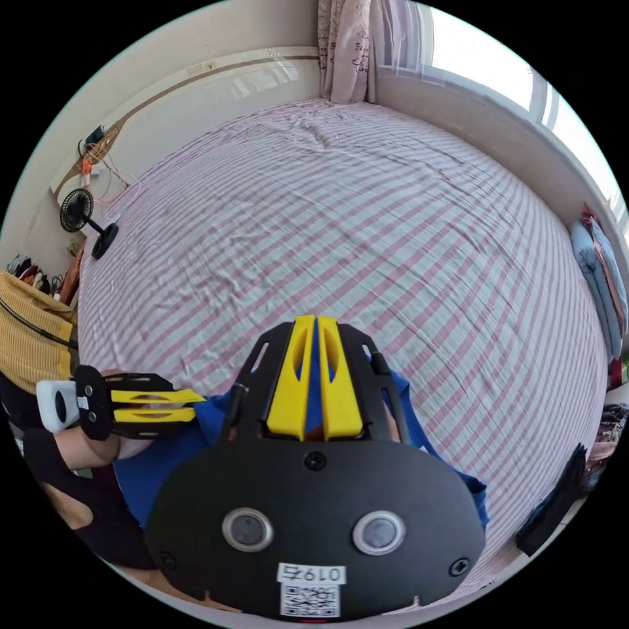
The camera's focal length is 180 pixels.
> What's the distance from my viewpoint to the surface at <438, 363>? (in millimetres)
Depth: 265 millimetres.
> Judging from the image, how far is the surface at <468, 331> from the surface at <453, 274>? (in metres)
approx 0.13 metres
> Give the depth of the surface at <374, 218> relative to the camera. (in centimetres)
The surface at <374, 218> sits about 39 centimetres away.
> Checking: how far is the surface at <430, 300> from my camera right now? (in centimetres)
The camera is 31 centimetres from the surface at <430, 300>.
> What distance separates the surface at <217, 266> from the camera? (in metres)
Close to 0.39 metres.
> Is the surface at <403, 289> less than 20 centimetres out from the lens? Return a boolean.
false
